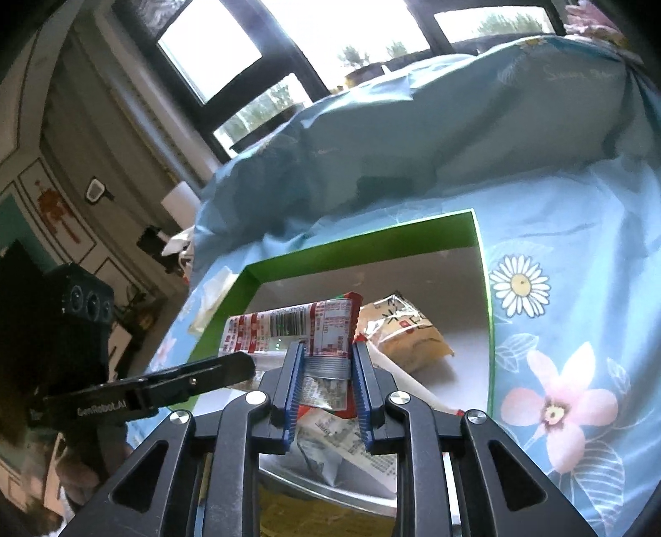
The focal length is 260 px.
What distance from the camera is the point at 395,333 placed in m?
0.17

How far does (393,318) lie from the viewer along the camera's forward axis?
185 mm

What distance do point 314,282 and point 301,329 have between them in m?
0.16

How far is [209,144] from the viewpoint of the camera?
1.20 metres

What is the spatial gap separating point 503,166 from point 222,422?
413mm

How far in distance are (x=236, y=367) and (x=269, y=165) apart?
0.49m

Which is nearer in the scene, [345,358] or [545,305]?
[345,358]

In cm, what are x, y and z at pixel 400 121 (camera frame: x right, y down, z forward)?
(11.5, -24.5, 36.5)

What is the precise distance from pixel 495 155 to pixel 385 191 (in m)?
0.19

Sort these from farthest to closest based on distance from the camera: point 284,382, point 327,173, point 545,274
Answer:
1. point 327,173
2. point 545,274
3. point 284,382

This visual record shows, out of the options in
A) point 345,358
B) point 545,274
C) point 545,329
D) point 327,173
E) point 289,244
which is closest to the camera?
point 345,358

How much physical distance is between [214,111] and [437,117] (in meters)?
1.21

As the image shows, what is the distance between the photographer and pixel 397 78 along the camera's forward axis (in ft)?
1.22

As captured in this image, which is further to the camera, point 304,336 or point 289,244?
point 289,244

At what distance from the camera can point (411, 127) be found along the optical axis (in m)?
0.36

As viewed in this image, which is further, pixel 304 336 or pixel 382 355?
pixel 382 355

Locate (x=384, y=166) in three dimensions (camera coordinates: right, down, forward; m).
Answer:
(0.091, -0.175, 0.409)

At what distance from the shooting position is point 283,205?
21.12 inches

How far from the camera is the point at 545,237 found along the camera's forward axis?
0.620 ft

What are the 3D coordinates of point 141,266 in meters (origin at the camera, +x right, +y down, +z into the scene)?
(-1.673, -0.044, 1.834)

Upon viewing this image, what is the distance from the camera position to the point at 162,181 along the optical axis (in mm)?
1139

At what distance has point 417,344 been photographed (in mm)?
166

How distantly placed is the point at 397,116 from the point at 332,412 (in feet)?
1.40
